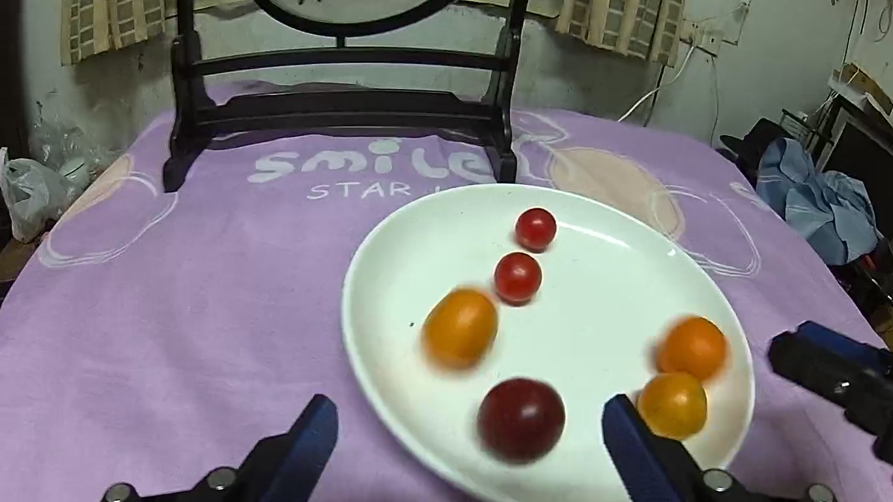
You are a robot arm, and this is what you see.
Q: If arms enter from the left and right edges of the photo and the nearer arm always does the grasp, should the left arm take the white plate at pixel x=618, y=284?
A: No
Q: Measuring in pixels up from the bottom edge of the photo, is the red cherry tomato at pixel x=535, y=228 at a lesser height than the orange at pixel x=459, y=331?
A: No
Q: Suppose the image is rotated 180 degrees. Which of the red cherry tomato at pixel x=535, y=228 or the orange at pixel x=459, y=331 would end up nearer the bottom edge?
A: The red cherry tomato
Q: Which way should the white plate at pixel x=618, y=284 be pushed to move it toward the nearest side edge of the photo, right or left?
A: Right
